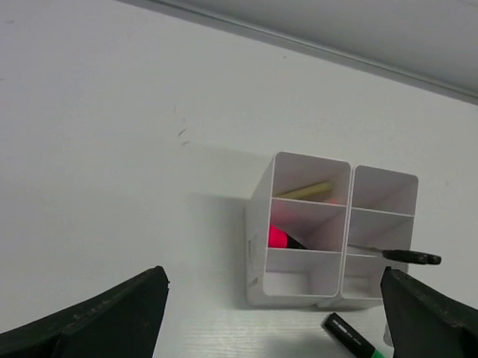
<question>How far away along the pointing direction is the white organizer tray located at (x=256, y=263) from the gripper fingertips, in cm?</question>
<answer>16.5 cm</answer>
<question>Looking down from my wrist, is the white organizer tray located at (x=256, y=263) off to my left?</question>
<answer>Yes</answer>
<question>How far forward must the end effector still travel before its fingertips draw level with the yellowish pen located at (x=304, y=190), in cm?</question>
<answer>25.7 cm</answer>
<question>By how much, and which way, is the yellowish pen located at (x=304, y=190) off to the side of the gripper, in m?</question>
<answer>Right 0.026 m</answer>
